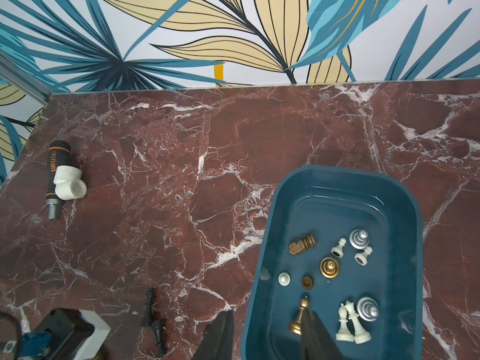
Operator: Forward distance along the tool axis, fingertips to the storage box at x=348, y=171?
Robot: 19 cm
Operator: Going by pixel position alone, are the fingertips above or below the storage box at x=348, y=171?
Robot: below
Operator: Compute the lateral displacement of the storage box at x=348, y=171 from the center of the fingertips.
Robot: 10 cm right
